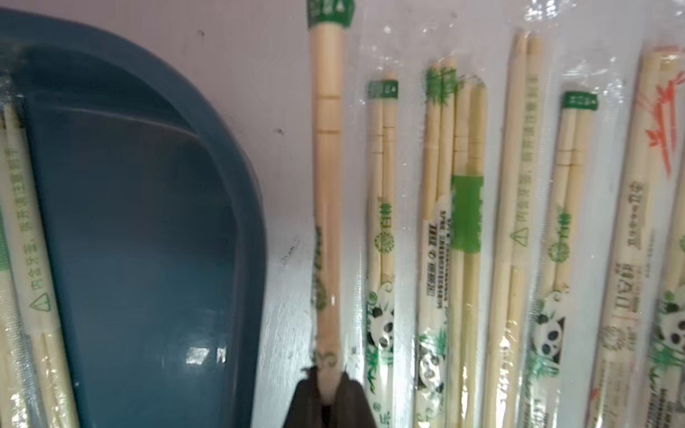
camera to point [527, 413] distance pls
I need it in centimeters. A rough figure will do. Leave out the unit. 16
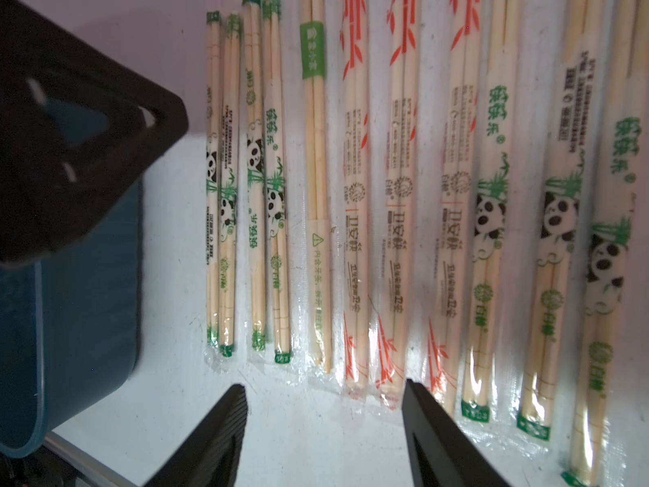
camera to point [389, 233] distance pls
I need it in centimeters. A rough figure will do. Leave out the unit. 14
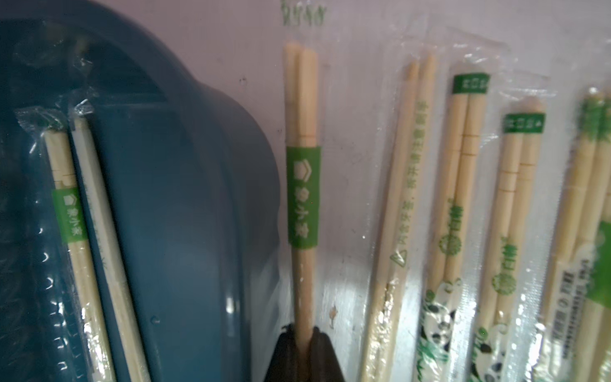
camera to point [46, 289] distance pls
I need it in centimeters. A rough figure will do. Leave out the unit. 14
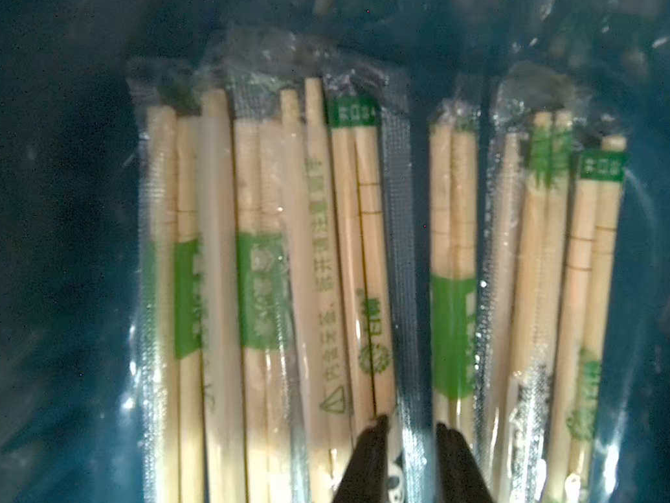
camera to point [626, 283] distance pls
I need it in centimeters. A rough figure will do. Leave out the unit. 10
